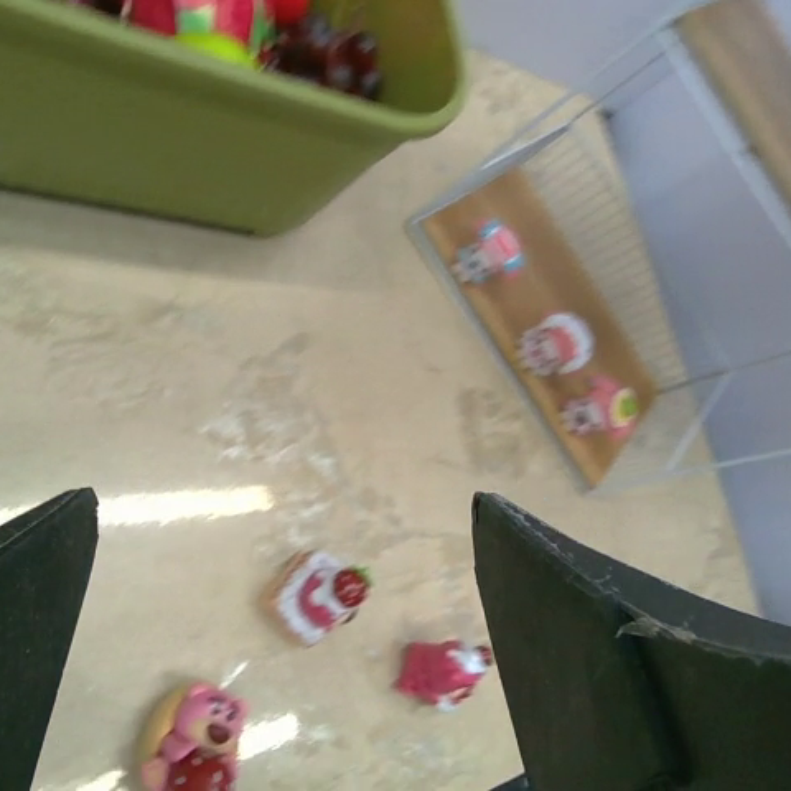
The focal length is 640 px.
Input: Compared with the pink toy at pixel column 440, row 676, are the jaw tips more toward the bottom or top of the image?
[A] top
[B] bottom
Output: A
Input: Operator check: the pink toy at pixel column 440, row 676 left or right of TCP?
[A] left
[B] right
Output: B
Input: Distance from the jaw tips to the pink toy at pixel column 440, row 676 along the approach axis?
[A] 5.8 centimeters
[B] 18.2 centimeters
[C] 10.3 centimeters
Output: A
